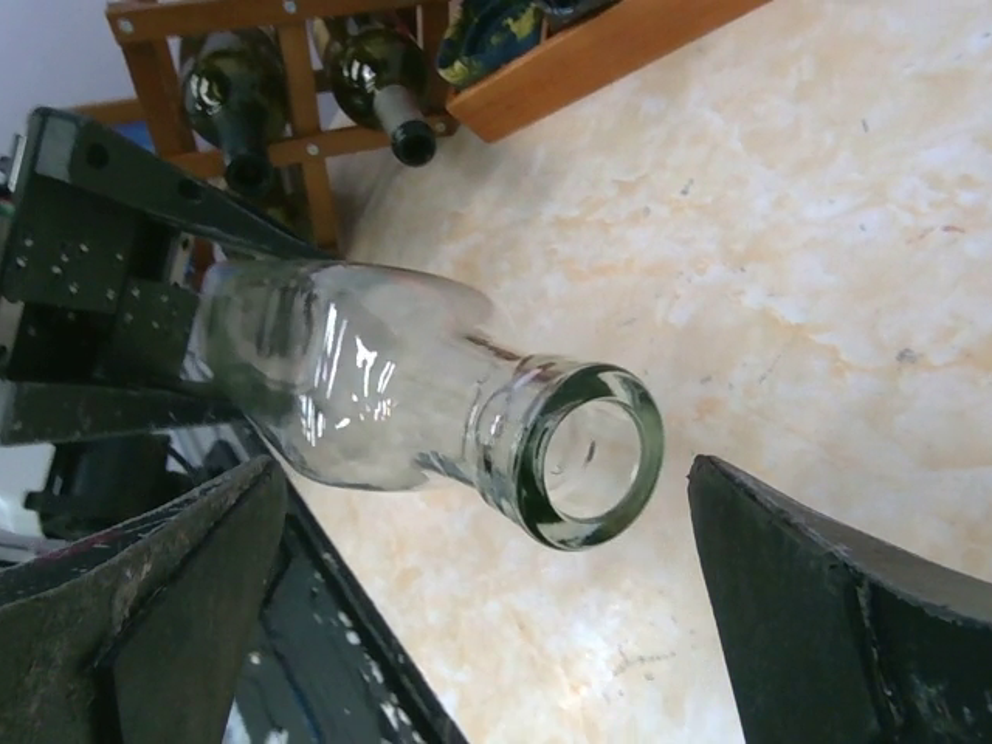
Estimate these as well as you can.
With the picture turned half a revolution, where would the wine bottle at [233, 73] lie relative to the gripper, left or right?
Right.

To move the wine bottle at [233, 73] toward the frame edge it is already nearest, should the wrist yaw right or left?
Right.

